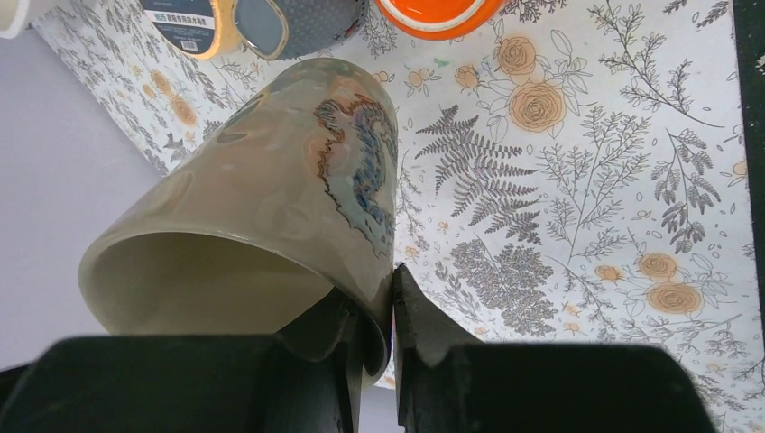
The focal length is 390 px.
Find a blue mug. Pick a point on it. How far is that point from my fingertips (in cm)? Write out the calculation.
Where the fingertips would meet: pixel (378, 269), depth ≈ 14.9 cm
Blue mug: pixel (288, 29), depth ≈ 24.5 cm
Ahead = object depth - fingertip depth = 24.5 - 14.9 = 9.6 cm
Right of the fingertips ≈ -5.9 cm
Down from the fingertips ≈ -14.0 cm
Total distance = sqrt(ahead^2 + right^2 + down^2) = sqrt(9.6^2 + (-5.9)^2 + (-14.0)^2) = 18.0 cm
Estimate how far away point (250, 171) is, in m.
0.11
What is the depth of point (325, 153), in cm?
12.1
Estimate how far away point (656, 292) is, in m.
0.34
